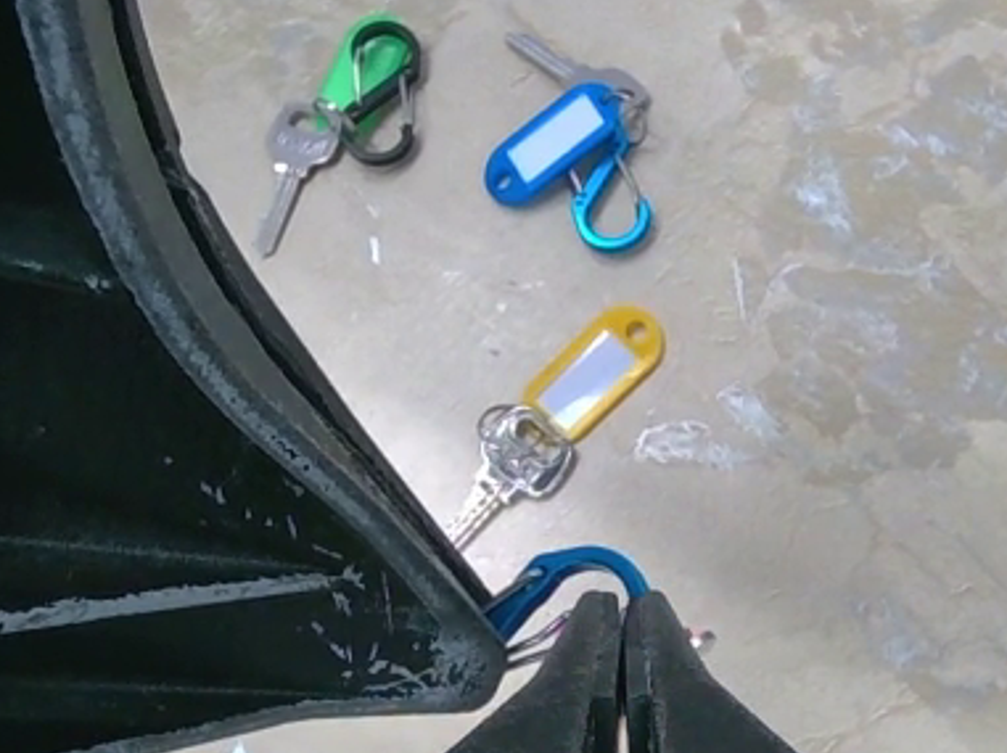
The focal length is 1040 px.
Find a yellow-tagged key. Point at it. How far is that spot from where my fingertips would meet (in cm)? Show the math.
Where the fingertips would meet: pixel (622, 615), depth ≈ 15.0 cm
Yellow-tagged key: pixel (617, 352), depth ≈ 30.4 cm
Ahead = object depth − fingertip depth = 30.4 − 15.0 = 15.4 cm
Right of the fingertips ≈ -0.3 cm
Down from the fingertips ≈ -6.0 cm
Straight-line distance = √(ahead² + right² + down²) = √(15.4² + (-0.3)² + (-6.0)²) = 16.5 cm
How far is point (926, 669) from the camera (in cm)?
27.6
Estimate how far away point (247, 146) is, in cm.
33.8
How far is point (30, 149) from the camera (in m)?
0.08
